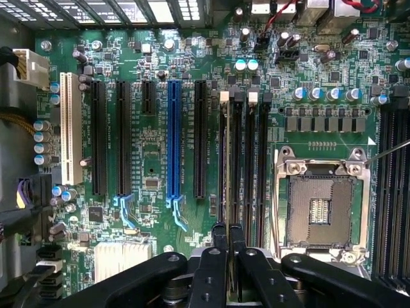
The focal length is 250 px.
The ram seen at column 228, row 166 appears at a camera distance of 19.7 cm.
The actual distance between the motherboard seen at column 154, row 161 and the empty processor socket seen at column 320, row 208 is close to 13.7 cm.
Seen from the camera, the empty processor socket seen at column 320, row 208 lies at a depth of 19.8 cm.
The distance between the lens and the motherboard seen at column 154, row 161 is 20.3 cm.
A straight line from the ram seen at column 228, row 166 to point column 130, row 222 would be 8.7 cm long.
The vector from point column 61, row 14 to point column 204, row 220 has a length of 18.5 cm.
